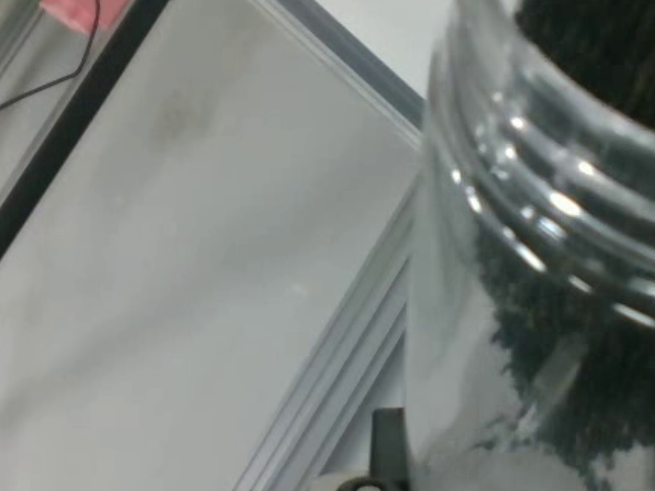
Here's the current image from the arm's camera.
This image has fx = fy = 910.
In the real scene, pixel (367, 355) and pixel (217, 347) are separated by 1.3 ft, point to point.
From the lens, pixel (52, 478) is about 4.8 ft away.
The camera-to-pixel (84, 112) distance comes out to 2.4 ft.
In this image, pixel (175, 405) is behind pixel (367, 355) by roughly 1.1 ft.
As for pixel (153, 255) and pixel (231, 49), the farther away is pixel (231, 49).
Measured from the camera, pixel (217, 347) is 4.5 ft away.
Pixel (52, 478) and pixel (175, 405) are 0.9 ft apart.
